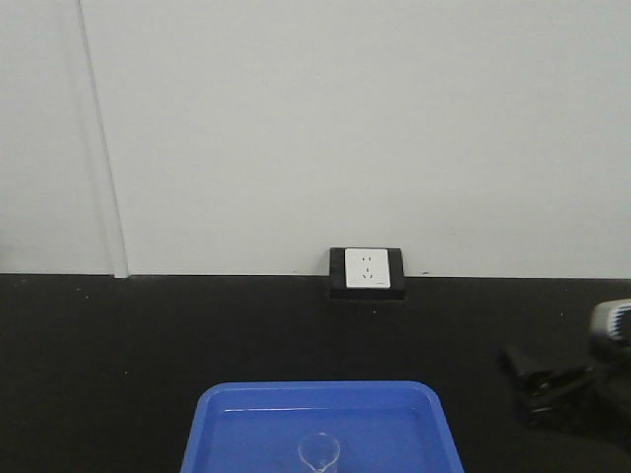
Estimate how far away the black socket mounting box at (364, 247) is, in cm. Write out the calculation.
Endpoints: (329, 248), (399, 246)
Real size ≈ 14.3 cm
Apparent size = √((399 − 329)² + (248 − 246)²) = 70 px
Focal length ≈ 490 px
Distance = focal length × real size ÷ apparent size = 490 × 14.3 ÷ 70 = 100.1 cm
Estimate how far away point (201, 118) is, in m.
0.89
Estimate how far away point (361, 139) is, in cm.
90.5
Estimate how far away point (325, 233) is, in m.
0.99
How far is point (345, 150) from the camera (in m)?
0.92
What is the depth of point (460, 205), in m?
0.96
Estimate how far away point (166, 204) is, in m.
0.96
